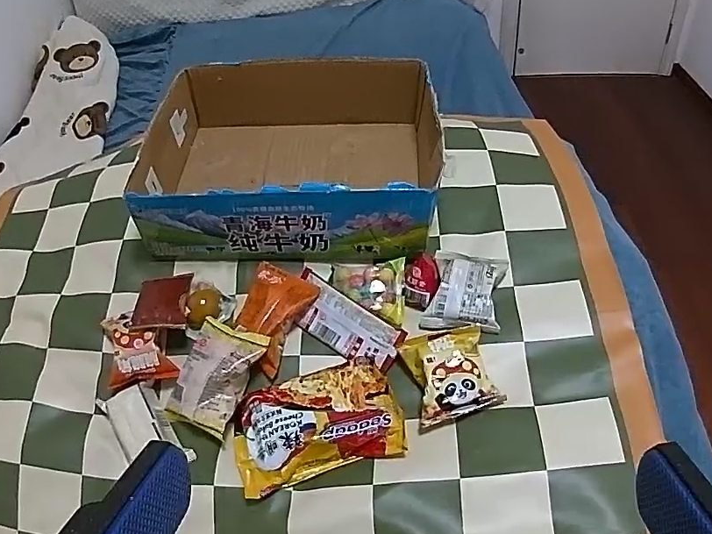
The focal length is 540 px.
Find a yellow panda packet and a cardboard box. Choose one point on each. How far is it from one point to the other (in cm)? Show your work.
Yellow panda packet: at (447, 366), depth: about 49.9 cm
Cardboard box: at (320, 160), depth: about 68.9 cm
Difference in the image plane: about 28.5 cm
Depth difference = 68.9 - 49.9 = 19.0 cm
Total distance = sqrt(difference in the image plane^2 + depth difference^2) = sqrt(28.5^2 + 19.0^2) = 34.3 cm
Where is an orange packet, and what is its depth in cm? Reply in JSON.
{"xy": [276, 299], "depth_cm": 54.5}
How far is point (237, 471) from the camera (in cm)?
46.1
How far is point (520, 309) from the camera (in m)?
0.560
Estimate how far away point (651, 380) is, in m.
0.508
